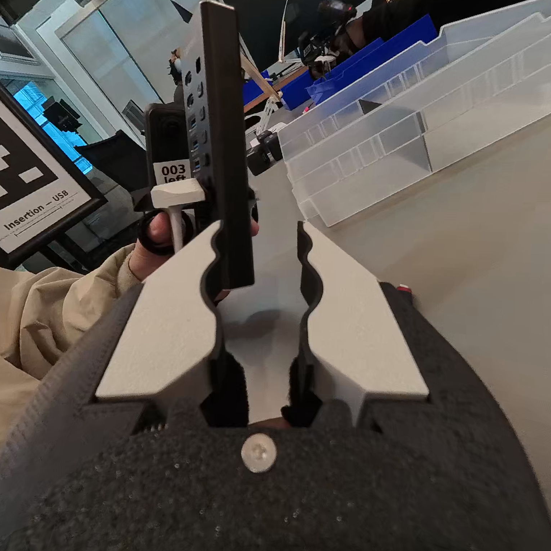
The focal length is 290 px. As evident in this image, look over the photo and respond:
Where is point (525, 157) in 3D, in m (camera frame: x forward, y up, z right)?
(0.274, 0.113, 0.235)

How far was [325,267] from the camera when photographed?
0.330ft

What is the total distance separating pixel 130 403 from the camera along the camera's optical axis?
0.206ft

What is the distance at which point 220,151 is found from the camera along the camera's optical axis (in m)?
0.164

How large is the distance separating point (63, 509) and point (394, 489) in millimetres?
50

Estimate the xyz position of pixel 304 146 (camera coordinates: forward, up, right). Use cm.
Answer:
(47.9, 22.3, 4.9)

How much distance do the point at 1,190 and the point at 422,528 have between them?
28.27 inches

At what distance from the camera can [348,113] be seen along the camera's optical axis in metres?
0.453

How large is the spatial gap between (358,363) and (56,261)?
0.741 m

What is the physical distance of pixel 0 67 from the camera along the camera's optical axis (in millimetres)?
2976

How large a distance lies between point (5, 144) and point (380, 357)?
74.3 cm

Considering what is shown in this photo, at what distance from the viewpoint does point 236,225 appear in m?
0.176

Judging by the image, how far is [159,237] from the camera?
8.45 inches

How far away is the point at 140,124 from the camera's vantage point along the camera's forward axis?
1650mm

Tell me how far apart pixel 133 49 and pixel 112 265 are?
17.454 feet

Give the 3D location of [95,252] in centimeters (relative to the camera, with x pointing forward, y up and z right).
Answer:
(404.9, 36.2, -258.2)

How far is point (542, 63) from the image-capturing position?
0.267 metres

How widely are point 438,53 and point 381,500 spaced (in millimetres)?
570
